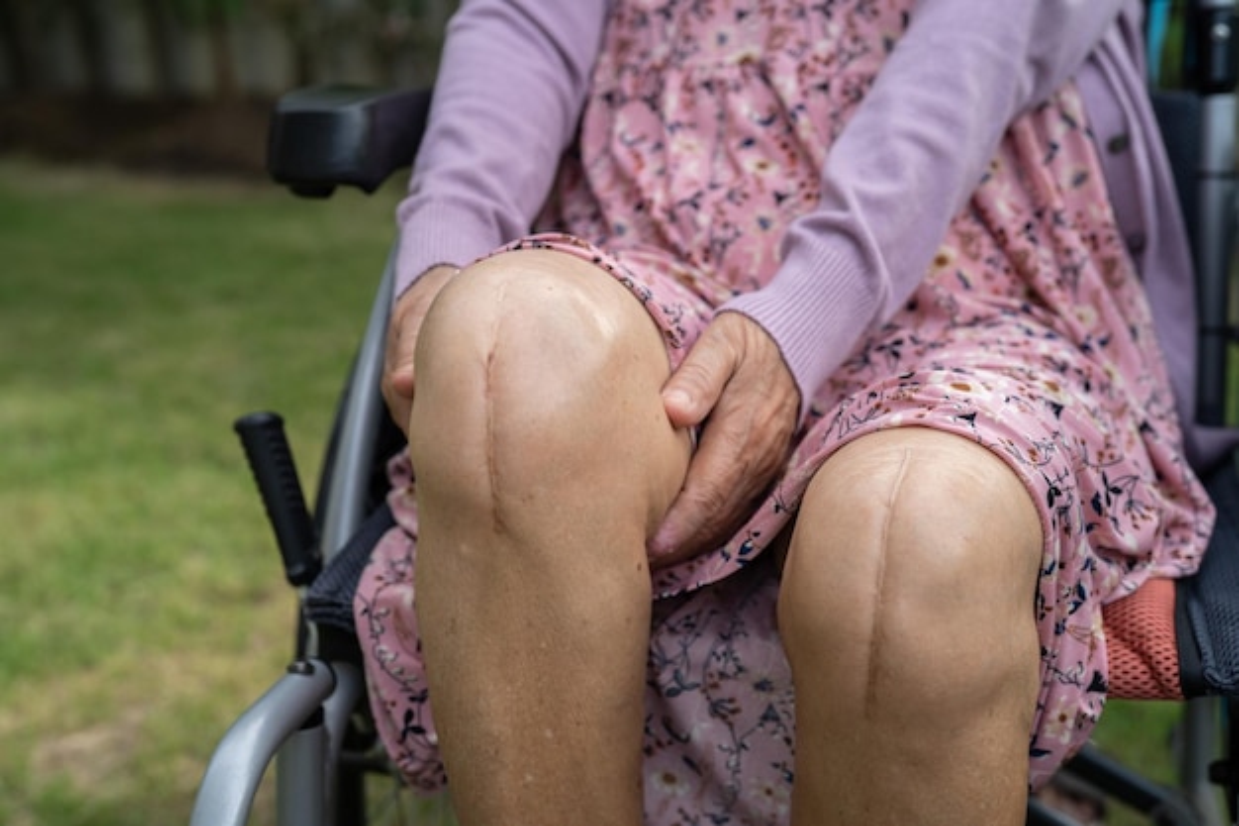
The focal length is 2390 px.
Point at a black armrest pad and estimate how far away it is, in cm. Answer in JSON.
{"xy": [343, 137], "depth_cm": 139.5}
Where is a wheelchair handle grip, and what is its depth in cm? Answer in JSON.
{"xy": [280, 494], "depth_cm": 136.3}
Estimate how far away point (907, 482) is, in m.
1.075
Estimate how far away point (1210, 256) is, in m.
1.474
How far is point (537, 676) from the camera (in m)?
1.101
